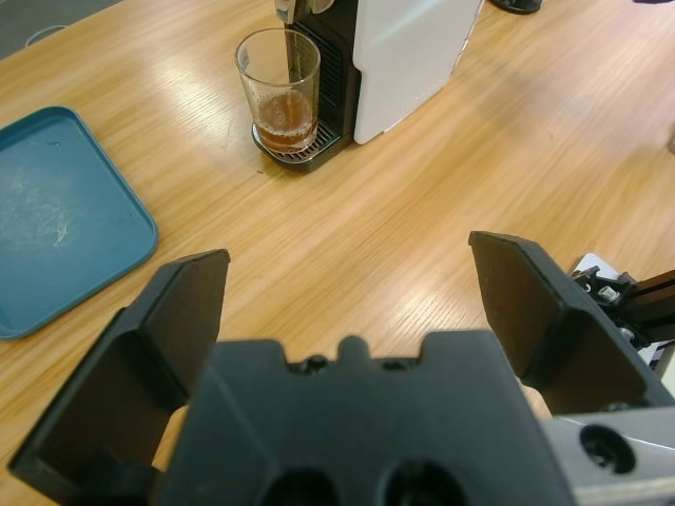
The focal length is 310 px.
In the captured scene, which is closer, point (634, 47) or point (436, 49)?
point (436, 49)

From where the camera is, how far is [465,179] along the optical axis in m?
0.379

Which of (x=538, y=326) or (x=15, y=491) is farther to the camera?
(x=15, y=491)

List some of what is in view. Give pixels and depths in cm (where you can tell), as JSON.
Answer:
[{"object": "glass", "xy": [280, 91]}, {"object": "drip grate", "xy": [301, 156], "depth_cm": 33.7}]

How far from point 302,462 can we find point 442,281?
308 millimetres

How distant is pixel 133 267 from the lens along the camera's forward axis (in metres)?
0.299

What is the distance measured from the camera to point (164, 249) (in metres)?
0.314

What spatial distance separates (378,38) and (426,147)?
6.16 inches

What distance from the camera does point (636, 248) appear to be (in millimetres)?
366

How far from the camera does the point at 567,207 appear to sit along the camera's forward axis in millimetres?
378

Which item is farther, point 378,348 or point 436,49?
point 436,49

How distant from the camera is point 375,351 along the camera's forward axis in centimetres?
29.8

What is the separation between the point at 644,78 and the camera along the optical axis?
1.589 feet

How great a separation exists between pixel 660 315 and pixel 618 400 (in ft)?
0.911

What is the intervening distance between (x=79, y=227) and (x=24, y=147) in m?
0.134

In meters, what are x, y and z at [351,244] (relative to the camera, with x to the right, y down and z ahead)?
(0.008, -0.032, 0.335)

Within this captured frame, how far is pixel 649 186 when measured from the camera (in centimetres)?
40.2

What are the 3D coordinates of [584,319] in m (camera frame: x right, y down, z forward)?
(0.055, 0.011, 0.071)
